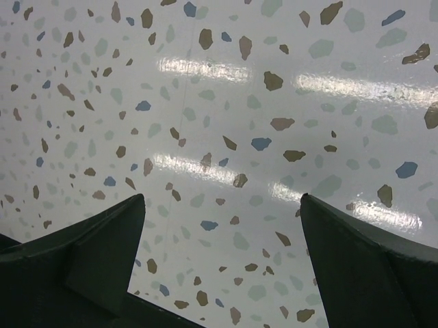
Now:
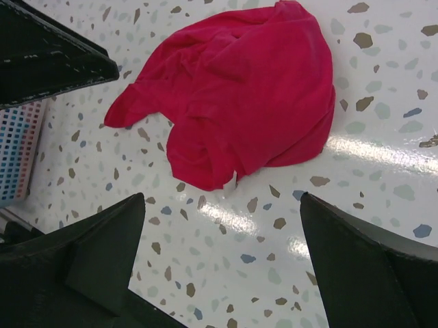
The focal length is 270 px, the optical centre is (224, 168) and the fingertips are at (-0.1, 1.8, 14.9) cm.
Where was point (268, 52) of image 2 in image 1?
out of view
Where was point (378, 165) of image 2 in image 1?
[352, 93]
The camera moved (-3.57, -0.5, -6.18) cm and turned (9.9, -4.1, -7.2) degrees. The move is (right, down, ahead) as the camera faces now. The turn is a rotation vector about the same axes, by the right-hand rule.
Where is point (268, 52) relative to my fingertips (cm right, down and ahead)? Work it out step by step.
In image 1: out of view, so can't triangulate
Depth by eye ~ 25.9 cm
Right of the camera = (x - centre x) * depth / focal length = (268 - 224) * 25.9 / 270 = 4.2 cm
Down from the camera = (y - centre y) * depth / focal length = (52 - 168) * 25.9 / 270 = -11.1 cm
From the fingertips = (right, down, depth) - fingertips = (4.2, -11.1, 25.9) - (-0.1, 1.8, 14.9) = (4.3, -12.9, 11.0) cm
Between the fingers? no
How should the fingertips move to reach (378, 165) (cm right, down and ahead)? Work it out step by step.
In image 1: (352, 93)
Lens distortion: small
Without the rotation = (352, 93) rotated by (-9.9, 4.1, 7.2) degrees = (378, 157)
Shift in y = 157 - 165 = -8 px, too small to triangulate
Depth by eye ~ 27.9 cm
Right of the camera ~ 16.1 cm
Down from the camera ~ -0.3 cm
From the fingertips = (right, down, depth) - fingertips = (16.1, -0.3, 27.9) - (-0.1, 1.8, 14.9) = (16.2, -2.1, 13.0) cm
Between the fingers? no
